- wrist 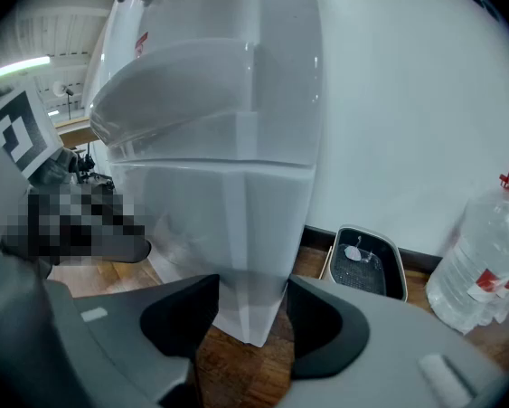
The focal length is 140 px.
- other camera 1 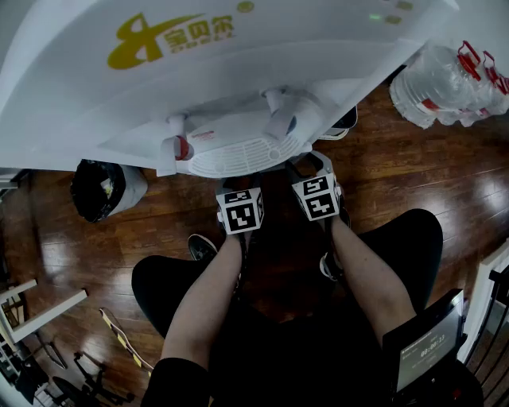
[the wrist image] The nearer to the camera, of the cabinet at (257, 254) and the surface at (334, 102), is the cabinet at (257, 254).
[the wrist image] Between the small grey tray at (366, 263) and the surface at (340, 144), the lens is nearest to the small grey tray at (366, 263).
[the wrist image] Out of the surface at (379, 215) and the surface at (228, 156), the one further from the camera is the surface at (379, 215).
